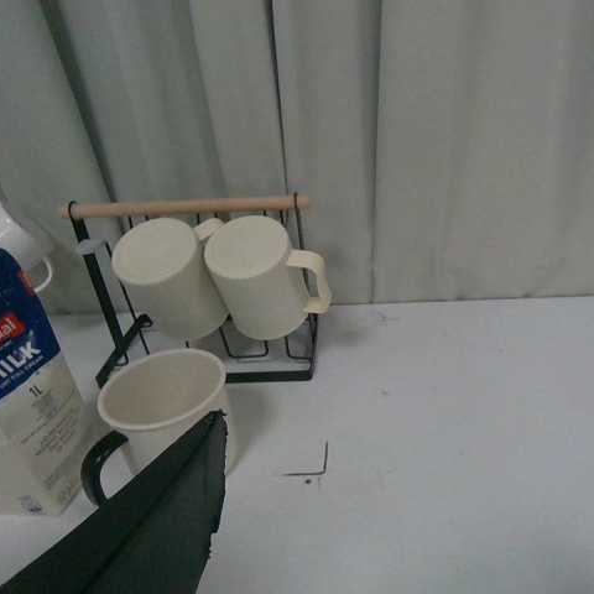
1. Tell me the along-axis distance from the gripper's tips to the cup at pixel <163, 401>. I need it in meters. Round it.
0.25 m
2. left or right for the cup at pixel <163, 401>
left
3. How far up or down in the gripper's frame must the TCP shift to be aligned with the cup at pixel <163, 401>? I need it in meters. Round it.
0.22 m down
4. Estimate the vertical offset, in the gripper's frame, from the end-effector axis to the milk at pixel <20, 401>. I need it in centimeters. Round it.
16 cm down
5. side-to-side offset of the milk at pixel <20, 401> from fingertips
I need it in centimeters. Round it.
25 cm left
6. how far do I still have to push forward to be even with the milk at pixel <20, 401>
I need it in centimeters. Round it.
19 cm
